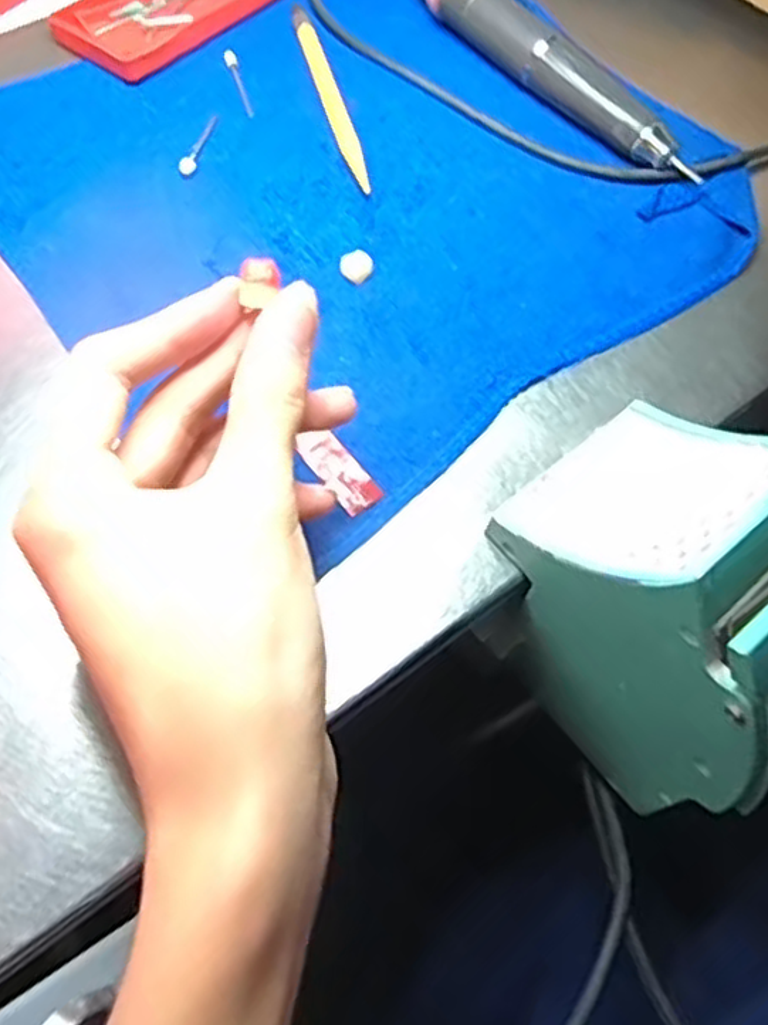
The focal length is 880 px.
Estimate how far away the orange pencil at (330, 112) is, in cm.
40.7
